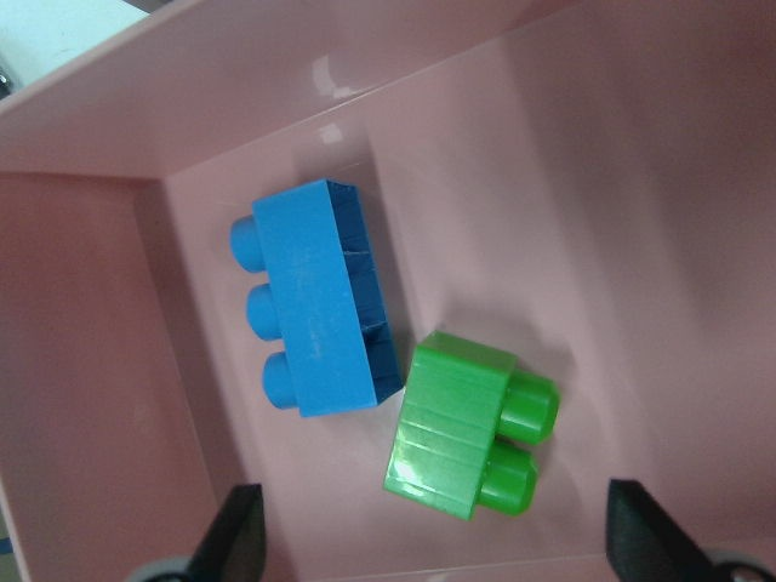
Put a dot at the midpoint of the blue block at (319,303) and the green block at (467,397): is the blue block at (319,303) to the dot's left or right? left
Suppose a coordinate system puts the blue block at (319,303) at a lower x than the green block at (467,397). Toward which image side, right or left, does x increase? right
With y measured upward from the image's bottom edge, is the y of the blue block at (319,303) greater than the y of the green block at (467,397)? yes
